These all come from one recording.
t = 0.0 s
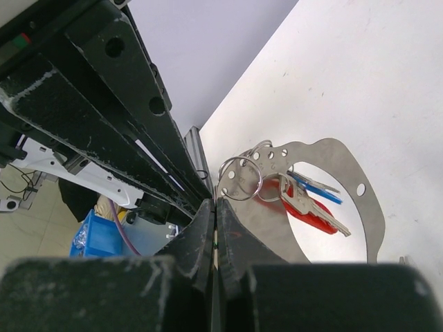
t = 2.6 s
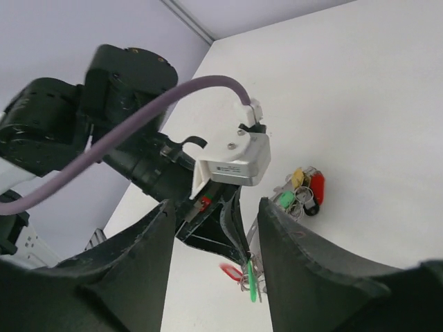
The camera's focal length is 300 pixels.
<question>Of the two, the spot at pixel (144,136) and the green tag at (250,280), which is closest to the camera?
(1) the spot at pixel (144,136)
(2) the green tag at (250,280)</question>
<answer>1</answer>
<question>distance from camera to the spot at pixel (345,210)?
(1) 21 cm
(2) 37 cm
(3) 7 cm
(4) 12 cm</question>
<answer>2</answer>
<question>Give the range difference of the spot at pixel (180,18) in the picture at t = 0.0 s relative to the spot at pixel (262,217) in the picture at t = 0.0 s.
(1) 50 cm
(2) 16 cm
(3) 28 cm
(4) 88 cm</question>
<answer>1</answer>
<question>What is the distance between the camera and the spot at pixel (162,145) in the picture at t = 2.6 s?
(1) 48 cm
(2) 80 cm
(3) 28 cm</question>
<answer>3</answer>
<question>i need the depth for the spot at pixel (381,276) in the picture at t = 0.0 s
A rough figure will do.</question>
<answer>3 cm.</answer>
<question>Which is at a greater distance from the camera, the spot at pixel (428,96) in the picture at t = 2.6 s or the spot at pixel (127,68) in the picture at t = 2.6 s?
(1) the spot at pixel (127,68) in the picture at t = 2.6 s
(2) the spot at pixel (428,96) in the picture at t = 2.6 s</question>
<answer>2</answer>
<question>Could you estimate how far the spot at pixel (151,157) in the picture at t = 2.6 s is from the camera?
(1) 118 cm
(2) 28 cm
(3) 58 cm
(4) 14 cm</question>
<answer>2</answer>
